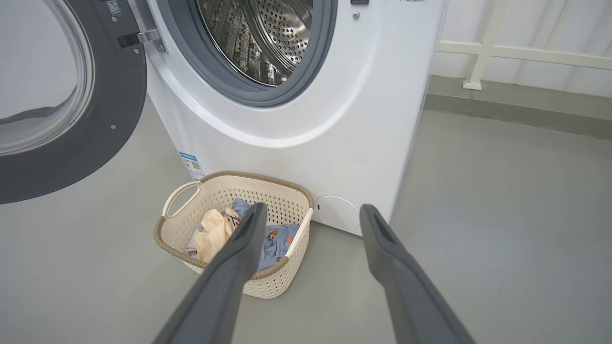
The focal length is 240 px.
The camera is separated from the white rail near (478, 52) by 85.8 cm.
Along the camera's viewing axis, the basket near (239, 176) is 54.3 cm out.
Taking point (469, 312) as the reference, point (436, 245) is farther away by 10.6 cm.
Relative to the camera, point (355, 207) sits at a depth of 46.2 cm.
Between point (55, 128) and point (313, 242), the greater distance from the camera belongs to point (313, 242).
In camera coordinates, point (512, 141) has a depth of 78.5 cm.
